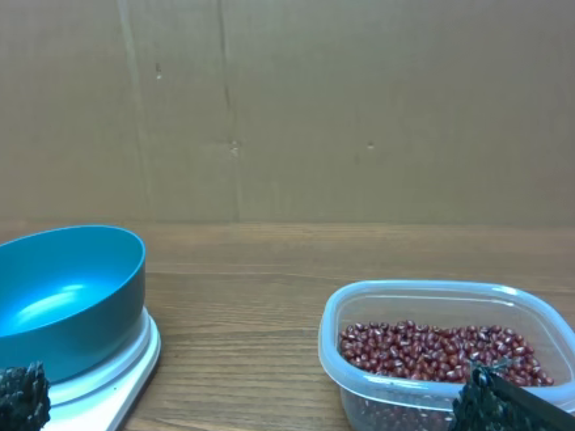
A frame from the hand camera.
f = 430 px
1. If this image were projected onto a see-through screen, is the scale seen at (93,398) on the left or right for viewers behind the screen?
right
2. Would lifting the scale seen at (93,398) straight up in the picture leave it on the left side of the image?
yes
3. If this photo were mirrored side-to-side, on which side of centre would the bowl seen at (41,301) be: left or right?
right
